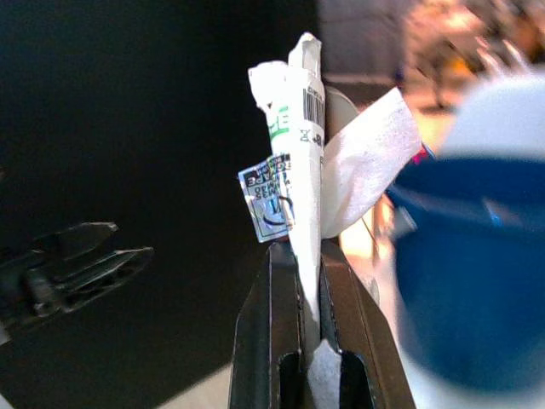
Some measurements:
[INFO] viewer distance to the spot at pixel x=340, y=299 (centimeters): 7
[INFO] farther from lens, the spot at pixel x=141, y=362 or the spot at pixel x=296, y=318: spot at pixel x=141, y=362
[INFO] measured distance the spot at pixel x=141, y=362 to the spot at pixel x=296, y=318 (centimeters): 89
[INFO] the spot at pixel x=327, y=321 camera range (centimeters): 7
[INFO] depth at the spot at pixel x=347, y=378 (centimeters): 7
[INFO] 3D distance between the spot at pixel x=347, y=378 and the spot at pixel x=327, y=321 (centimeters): 1
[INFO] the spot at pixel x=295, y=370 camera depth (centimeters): 7
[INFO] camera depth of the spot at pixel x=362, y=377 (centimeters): 6
